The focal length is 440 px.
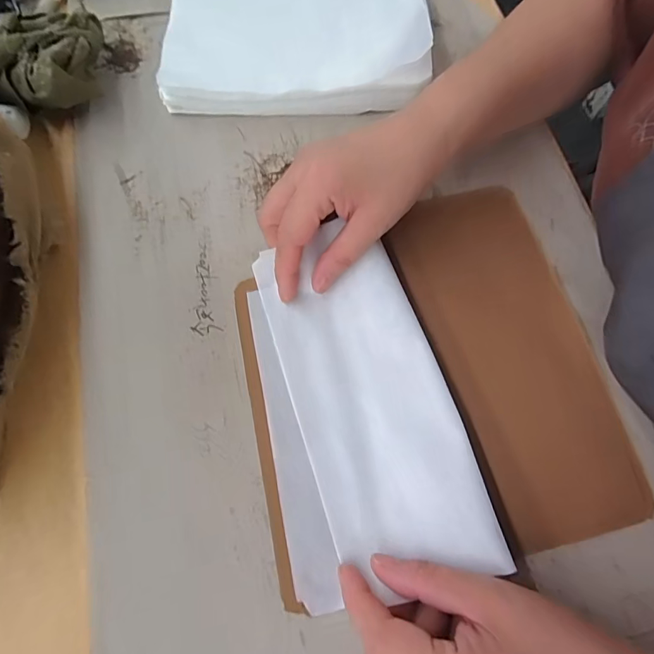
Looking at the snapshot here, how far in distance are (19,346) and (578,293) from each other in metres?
0.36

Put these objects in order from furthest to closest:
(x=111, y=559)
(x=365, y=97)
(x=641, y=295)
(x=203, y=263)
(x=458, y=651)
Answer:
(x=365, y=97) → (x=203, y=263) → (x=111, y=559) → (x=641, y=295) → (x=458, y=651)

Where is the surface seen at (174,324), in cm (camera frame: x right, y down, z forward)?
(-10.1, -0.1, 29.0)

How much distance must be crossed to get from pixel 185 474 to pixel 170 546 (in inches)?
1.57

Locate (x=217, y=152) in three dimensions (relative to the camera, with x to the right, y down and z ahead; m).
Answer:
(-0.086, -0.137, 0.341)

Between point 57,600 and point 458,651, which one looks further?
point 57,600

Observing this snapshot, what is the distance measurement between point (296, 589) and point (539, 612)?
0.399 ft

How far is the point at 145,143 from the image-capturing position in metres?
0.34

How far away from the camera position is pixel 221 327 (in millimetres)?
292

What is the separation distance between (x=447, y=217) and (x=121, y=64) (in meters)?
0.30

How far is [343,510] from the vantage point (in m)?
0.25

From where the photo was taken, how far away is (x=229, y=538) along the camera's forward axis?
25.1cm

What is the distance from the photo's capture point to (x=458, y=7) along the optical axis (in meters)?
0.40

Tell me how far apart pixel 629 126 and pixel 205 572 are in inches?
13.59

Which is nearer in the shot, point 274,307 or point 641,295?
point 641,295

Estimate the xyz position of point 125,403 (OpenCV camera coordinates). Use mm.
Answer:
(-125, 48, 270)

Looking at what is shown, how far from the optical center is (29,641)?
234 mm

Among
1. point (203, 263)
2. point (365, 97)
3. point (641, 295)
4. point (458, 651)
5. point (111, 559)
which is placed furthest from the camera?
point (365, 97)

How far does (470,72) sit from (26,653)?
418 mm

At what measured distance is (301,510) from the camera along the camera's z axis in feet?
0.84

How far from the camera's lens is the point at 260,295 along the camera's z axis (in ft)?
0.98

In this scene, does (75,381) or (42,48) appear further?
(42,48)

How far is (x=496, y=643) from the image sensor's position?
185 mm
